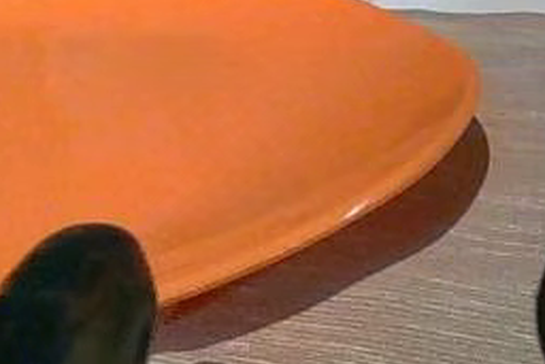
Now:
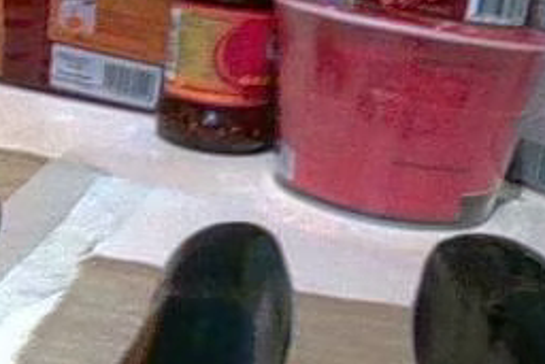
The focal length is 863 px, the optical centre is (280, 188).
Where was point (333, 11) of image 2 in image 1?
out of view
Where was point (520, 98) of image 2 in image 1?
out of view
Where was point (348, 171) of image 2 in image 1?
out of view
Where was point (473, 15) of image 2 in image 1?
out of view
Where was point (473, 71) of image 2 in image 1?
out of view
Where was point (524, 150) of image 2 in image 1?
out of view
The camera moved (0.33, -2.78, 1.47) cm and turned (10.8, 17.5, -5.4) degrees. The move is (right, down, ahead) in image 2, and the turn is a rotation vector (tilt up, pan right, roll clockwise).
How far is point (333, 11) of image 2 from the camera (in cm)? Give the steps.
Match in image 1: out of view, so can't triangulate
Depth by eye ~ 34.1 cm
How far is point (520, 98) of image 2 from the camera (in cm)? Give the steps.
Match in image 1: out of view, so can't triangulate
Depth by eye ~ 35.6 cm
